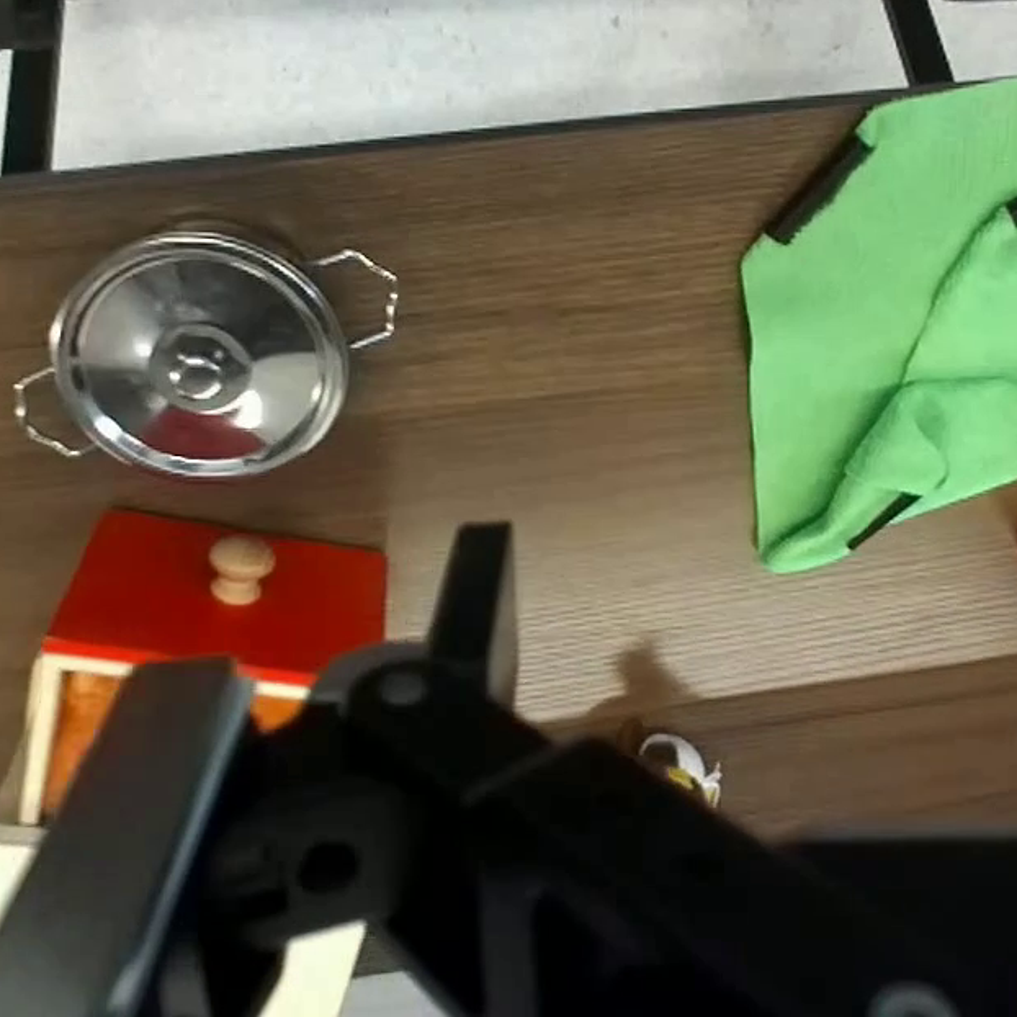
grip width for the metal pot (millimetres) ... 105
